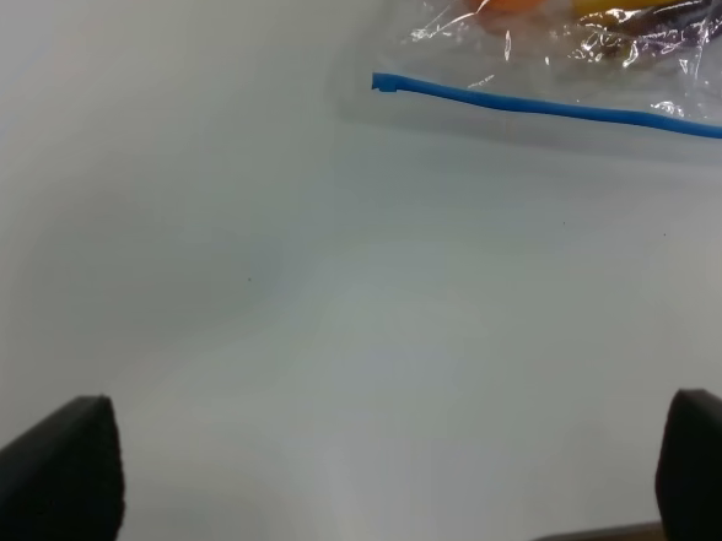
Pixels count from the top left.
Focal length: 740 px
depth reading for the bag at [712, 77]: 50.9 cm.
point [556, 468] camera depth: 38.4 cm.
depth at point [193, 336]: 41.4 cm.
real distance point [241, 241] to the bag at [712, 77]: 33.7 cm.
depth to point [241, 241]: 44.7 cm.
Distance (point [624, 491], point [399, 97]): 27.6 cm.
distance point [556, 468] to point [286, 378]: 14.7 cm.
